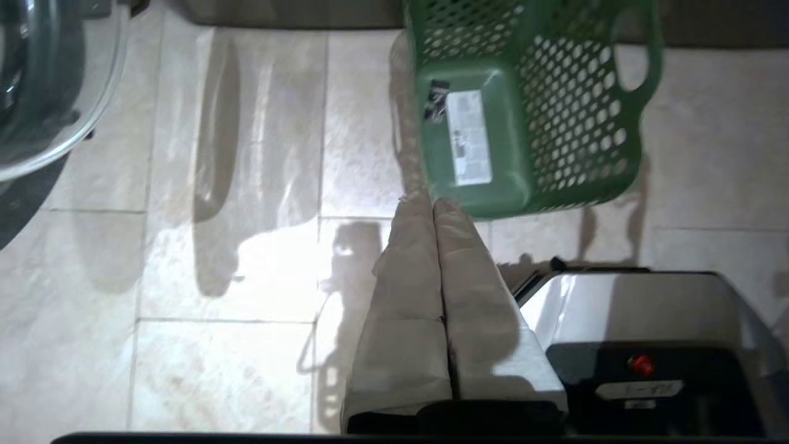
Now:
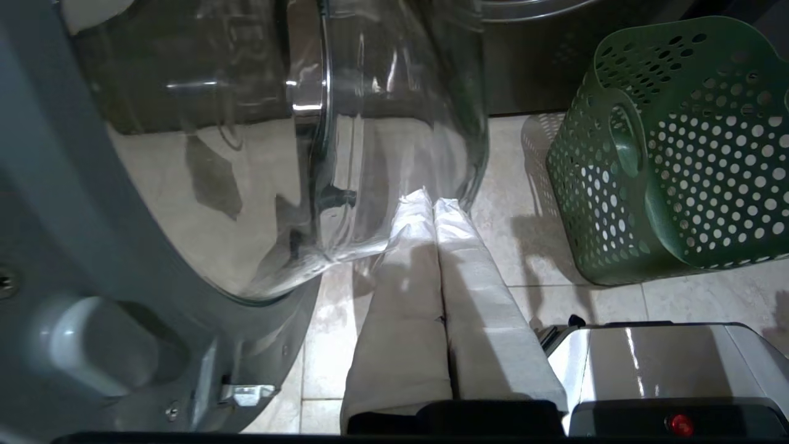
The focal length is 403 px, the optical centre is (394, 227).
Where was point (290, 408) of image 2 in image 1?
[124, 327]
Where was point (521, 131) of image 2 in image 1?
[390, 48]
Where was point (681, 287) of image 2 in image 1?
[530, 225]
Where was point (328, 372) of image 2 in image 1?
[165, 294]
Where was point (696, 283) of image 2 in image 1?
[545, 223]
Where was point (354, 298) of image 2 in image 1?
[194, 222]
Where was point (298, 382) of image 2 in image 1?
[133, 302]
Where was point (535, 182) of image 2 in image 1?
[398, 107]
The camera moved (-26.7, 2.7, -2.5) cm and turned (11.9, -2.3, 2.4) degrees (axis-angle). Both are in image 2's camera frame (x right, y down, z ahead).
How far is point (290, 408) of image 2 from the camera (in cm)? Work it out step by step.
In image 1: (124, 327)
Lens distortion: small
Corrected for the turn = (124, 327) rotated by (-11.9, 2.3, -2.4) degrees = (133, 430)
Shift in x = 133 - 290 = -157 px
Pixels from centre = 133 - 394 = -261 px
Depth = (focal length × move right - pixels from centre × move ahead) / shift = (403 × (-26.7) - (-261) × (-2.5)) / (-157) = (-10760.1 - 652.5) / (-157) = -11412.6 / (-157) = 72.7 cm
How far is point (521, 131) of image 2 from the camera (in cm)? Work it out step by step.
In image 1: (390, 48)
Lens distortion: small
Corrected for the turn = (390, 48) rotated by (-11.9, 2.3, -2.4) degrees = (401, 141)
Shift in x = 401 - 521 = -120 px
Pixels from centre = 401 - 394 = 7 px
Depth = (focal length × move right - pixels from centre × move ahead) / shift = (403 × (-26.7) - 7 × (-2.5)) / (-120) = (-10760.1 - (-17.5)) / (-120) = -10742.6 / (-120) = 89.5 cm
